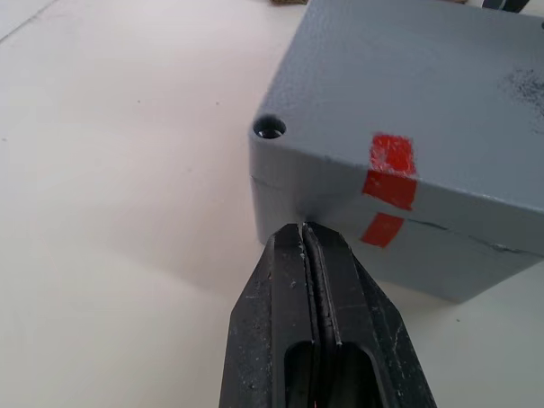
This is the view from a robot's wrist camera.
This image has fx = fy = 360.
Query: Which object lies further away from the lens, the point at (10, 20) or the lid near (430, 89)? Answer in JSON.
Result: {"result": "point at (10, 20)"}
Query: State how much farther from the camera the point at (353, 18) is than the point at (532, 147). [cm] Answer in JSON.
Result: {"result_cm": 2.5}
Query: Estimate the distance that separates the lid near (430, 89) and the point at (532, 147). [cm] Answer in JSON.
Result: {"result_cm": 2.6}
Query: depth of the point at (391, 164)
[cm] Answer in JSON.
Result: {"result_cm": 7.3}
